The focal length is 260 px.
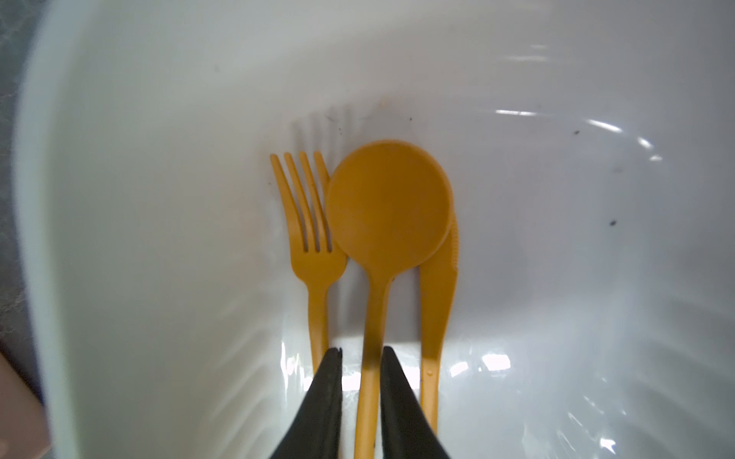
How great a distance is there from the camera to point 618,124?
0.248 feet

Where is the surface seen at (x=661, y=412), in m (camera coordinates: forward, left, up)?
(0.084, -0.099, -0.059)

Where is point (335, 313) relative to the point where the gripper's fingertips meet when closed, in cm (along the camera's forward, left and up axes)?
(1.1, 1.0, 1.4)

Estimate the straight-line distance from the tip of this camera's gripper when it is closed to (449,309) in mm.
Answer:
39

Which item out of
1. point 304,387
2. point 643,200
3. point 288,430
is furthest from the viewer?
point 304,387

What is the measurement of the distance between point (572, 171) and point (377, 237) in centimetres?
6.6

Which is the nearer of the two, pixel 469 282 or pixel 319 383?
pixel 319 383

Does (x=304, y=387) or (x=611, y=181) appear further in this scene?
(x=304, y=387)

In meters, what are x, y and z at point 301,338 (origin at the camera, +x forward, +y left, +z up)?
(0.109, 0.025, -0.047)

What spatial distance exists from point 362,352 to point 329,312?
0.069 feet

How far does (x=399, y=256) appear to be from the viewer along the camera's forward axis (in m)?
0.085

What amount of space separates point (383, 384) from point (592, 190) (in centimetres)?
8.8

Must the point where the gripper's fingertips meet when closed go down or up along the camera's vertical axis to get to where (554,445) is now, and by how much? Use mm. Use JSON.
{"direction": "down", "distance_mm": 33}

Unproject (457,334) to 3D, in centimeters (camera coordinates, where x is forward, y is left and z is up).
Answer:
(10.0, -3.8, -4.2)

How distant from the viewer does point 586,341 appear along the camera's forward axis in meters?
0.092

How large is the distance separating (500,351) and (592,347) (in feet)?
0.100

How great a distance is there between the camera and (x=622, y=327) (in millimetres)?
89

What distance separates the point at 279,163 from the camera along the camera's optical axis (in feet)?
0.309

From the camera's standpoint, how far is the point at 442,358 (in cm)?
10.2

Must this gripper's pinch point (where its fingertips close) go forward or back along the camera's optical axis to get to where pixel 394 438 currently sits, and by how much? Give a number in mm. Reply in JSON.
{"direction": "back", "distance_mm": 35}

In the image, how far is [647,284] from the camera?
8.4 cm

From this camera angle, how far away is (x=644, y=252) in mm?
83

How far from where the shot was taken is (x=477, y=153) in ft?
0.282

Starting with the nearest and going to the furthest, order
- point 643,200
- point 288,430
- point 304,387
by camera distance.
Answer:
point 288,430 < point 643,200 < point 304,387

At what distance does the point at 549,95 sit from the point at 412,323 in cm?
8.5
